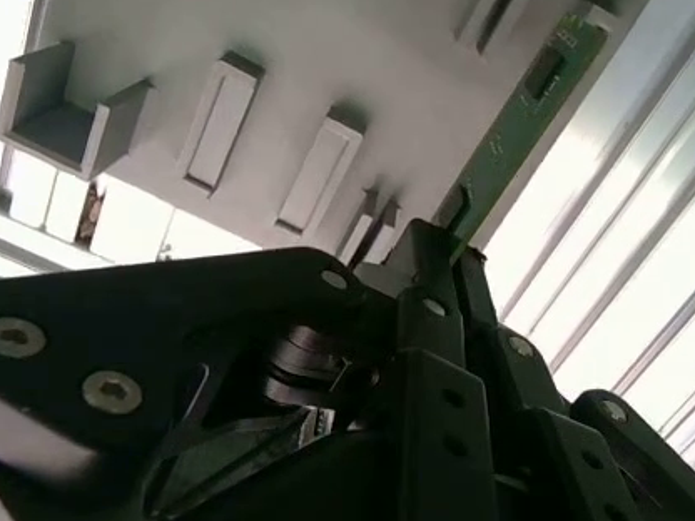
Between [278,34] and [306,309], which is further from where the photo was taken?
[278,34]

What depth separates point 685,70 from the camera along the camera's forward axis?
0.862 ft

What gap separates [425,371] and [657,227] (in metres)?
0.241

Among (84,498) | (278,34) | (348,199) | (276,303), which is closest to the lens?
(84,498)

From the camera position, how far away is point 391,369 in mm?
96

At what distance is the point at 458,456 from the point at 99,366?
43mm

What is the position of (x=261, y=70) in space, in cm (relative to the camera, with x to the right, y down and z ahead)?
(-3.4, -7.6, 27.3)

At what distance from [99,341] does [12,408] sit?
0.014 metres

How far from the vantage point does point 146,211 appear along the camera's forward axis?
1.040 ft

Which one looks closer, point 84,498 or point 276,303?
point 84,498

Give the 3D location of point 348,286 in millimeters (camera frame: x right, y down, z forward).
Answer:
(0, 5, 114)

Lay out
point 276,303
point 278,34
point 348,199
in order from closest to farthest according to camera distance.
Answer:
point 276,303, point 278,34, point 348,199

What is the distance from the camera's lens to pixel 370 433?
0.086 metres

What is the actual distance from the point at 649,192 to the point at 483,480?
0.247 metres

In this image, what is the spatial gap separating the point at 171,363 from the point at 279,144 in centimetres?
21.4

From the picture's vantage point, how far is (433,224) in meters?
0.162

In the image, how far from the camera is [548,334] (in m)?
0.324

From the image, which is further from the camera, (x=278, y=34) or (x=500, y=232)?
(x=500, y=232)

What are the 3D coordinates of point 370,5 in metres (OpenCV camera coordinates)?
(0.009, -0.097, 0.258)

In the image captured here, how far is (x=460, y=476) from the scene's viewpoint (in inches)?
2.96

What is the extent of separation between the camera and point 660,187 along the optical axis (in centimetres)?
28.5

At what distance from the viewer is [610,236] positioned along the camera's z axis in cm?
29.8

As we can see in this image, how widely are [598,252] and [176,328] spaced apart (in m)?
0.257
